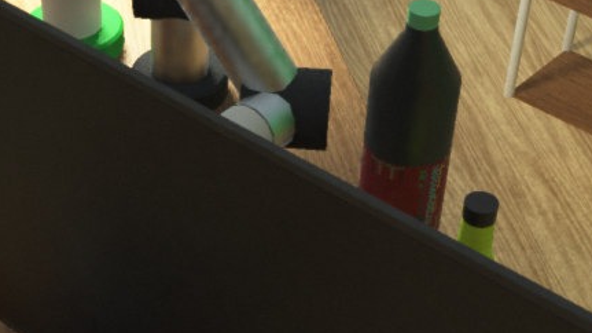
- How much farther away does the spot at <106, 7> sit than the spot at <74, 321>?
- 0.59 m
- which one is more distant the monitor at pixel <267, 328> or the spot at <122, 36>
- the spot at <122, 36>
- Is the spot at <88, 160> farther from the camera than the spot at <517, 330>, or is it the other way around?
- the spot at <88, 160>
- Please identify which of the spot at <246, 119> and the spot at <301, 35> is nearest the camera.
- the spot at <246, 119>
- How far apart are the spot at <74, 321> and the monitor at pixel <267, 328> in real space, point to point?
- 0.25 m
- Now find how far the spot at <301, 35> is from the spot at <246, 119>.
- 0.37 m
